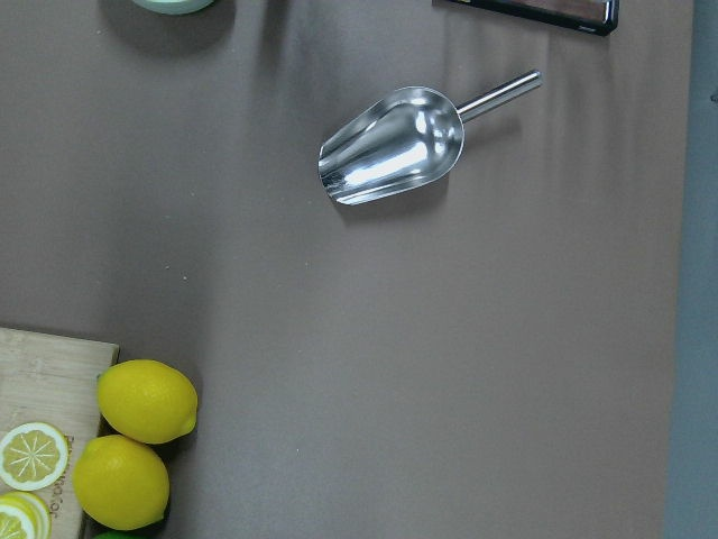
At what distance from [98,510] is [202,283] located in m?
0.21

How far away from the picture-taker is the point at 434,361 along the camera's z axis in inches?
20.87

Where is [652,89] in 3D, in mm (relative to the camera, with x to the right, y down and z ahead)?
(339, -207, 600)

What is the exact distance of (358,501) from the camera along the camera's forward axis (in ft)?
1.65

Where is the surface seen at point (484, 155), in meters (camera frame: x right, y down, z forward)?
(0.134, -0.122, 0.563)

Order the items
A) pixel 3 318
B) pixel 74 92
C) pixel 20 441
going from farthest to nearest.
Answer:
1. pixel 74 92
2. pixel 3 318
3. pixel 20 441

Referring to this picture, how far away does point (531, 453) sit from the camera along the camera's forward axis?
533mm

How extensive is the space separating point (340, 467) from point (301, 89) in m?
0.39

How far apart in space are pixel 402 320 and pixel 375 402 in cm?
8.6

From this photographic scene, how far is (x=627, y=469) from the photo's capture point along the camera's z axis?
0.55 meters

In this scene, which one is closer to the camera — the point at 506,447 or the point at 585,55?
the point at 506,447

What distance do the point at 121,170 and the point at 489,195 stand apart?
37.7 centimetres

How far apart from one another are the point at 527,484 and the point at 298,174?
1.292 feet

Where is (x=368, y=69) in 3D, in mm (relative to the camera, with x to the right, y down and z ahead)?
(9, -213, 556)

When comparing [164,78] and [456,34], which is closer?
[164,78]

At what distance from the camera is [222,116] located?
1.735 ft

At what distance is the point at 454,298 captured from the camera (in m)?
0.54

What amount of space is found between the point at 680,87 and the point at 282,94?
0.46 metres

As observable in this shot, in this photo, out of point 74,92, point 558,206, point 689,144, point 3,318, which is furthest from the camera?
point 689,144

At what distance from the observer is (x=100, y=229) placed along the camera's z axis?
1.640 ft

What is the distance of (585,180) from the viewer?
57.6cm

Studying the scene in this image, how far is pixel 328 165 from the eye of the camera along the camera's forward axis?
0.53 meters
